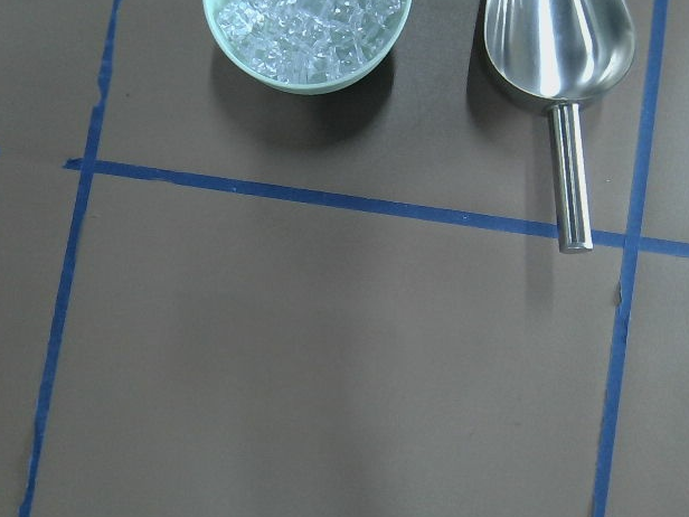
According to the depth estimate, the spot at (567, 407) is 36.3 cm from the camera.
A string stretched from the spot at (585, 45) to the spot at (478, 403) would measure 25.7 cm.
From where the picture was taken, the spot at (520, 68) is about 35.3 cm away.
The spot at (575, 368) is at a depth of 36.4 cm.
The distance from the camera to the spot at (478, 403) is 36.6 cm.
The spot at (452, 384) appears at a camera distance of 36.8 cm.
